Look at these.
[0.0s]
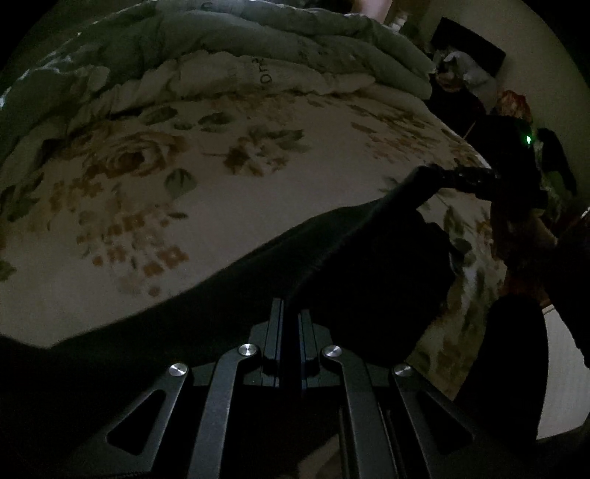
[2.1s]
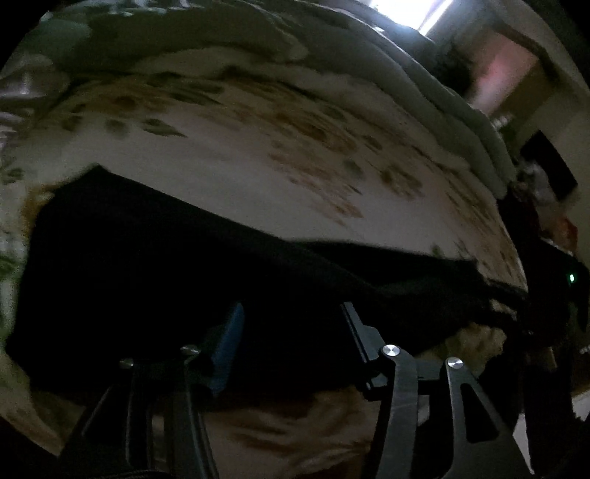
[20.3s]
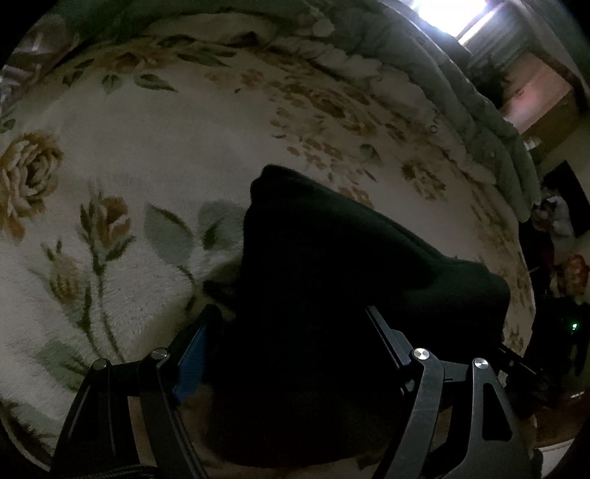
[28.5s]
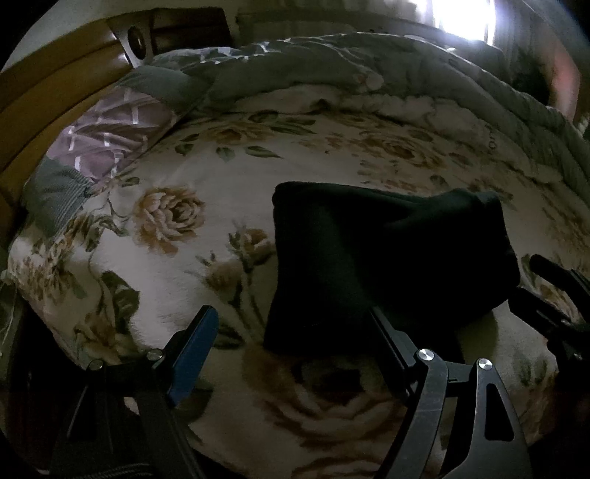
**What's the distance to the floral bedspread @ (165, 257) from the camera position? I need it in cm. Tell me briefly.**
From the lens, the floral bedspread @ (165, 257) is about 24.0cm away.

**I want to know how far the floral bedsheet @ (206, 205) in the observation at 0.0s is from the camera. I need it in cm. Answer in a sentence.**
From the look of it, the floral bedsheet @ (206, 205) in the observation at 0.0s is 24.2cm from the camera.

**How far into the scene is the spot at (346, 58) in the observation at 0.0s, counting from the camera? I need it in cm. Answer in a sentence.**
The spot at (346, 58) in the observation at 0.0s is at a depth of 45.8cm.

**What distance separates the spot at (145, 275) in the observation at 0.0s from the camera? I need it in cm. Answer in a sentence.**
Relative to the camera, the spot at (145, 275) in the observation at 0.0s sits at a depth of 18.6cm.

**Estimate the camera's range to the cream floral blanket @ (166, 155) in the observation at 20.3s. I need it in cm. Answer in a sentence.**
The z-distance from the camera to the cream floral blanket @ (166, 155) in the observation at 20.3s is 17.0cm.

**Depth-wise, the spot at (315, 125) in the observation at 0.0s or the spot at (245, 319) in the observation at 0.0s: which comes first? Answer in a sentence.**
The spot at (315, 125) in the observation at 0.0s and the spot at (245, 319) in the observation at 0.0s differ in depth, and the closer of them is the spot at (245, 319) in the observation at 0.0s.

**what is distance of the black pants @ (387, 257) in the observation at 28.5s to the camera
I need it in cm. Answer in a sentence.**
The distance between the lens and the black pants @ (387, 257) in the observation at 28.5s is 17.2cm.

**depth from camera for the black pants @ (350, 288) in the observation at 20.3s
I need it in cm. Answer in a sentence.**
The black pants @ (350, 288) in the observation at 20.3s is at a depth of 12.4cm.

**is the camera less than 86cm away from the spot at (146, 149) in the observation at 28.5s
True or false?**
true

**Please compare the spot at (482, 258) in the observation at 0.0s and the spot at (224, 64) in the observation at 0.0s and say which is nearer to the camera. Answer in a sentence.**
Of the spot at (224, 64) in the observation at 0.0s and the spot at (482, 258) in the observation at 0.0s, the one nearer the lens is the spot at (482, 258) in the observation at 0.0s.

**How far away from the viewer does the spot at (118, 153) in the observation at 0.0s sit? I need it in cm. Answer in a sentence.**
The scene depth at the spot at (118, 153) in the observation at 0.0s is 25.8cm.

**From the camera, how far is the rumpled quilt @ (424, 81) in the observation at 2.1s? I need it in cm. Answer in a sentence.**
Relative to the camera, the rumpled quilt @ (424, 81) in the observation at 2.1s sits at a depth of 49.7cm.

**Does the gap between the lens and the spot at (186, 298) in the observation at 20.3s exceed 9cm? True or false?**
true

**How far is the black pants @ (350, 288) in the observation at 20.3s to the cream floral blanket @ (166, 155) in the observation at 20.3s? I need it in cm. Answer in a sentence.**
Between the black pants @ (350, 288) in the observation at 20.3s and the cream floral blanket @ (166, 155) in the observation at 20.3s, the distance is 18.5cm.

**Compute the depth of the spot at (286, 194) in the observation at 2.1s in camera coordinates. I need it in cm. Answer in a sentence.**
The z-distance from the camera to the spot at (286, 194) in the observation at 2.1s is 28.5cm.

